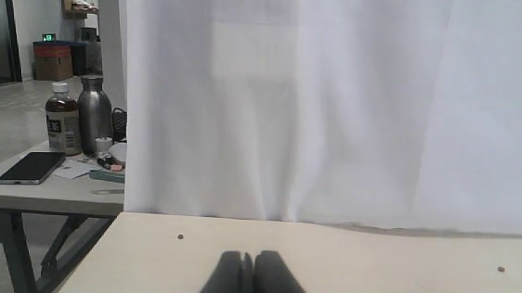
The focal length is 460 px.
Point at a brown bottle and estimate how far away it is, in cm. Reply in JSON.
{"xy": [63, 132], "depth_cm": 102.7}
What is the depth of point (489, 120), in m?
0.65
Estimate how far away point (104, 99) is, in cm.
105.5
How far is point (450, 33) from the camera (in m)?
0.61
